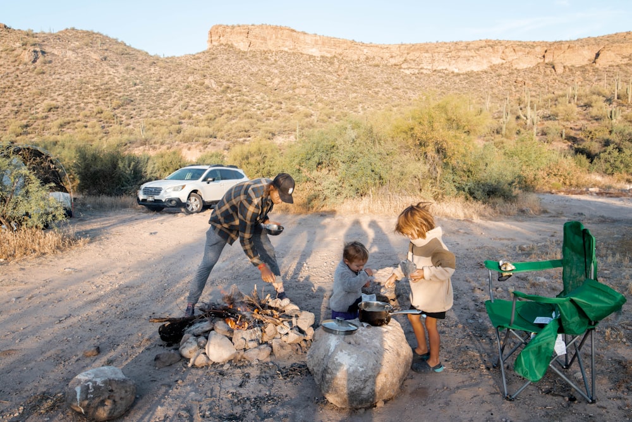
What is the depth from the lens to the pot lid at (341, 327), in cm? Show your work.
Edges: (321, 324), (358, 329)
Physical span parallel to the image plane: about 29.1 cm
Span in pixels = sqrt((358 - 321)^2 + (329 - 324)^2) = 37 px
Focal length: about 430 px
Distance from the camera = focal length * physical span / span in pixels = 430 * 29.1 / 37 = 338.2 cm
